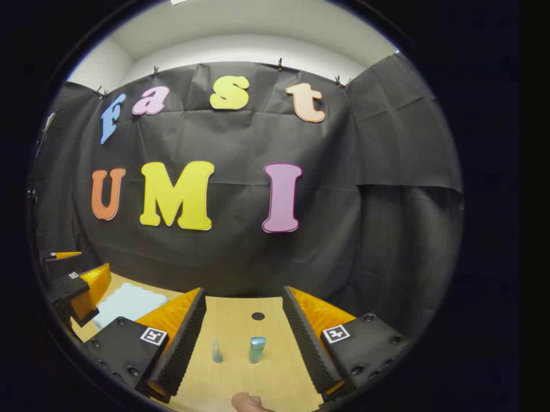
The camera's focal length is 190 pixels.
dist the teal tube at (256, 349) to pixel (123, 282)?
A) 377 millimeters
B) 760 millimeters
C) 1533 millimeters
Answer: B
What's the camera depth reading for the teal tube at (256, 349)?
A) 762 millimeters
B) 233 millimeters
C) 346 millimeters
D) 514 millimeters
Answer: C
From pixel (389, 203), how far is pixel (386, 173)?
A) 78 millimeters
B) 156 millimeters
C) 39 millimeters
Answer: B
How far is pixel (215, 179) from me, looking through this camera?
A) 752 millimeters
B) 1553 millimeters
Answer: A
